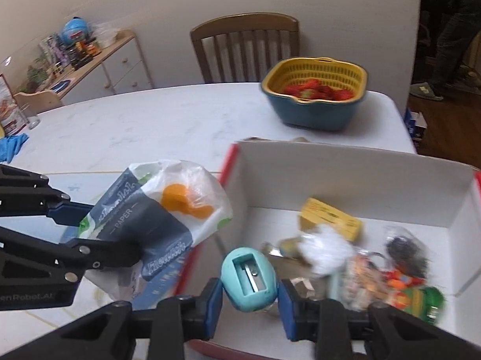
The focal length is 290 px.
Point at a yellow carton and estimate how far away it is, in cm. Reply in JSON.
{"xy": [331, 219], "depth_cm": 32.9}
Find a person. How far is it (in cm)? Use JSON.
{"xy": [450, 28], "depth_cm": 130.0}
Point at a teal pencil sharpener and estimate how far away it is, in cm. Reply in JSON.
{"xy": [250, 277], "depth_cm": 14.1}
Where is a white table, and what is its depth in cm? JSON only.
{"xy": [148, 122], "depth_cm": 58.5}
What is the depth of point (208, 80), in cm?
122.0
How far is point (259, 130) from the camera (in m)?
0.505
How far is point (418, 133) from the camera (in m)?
1.352
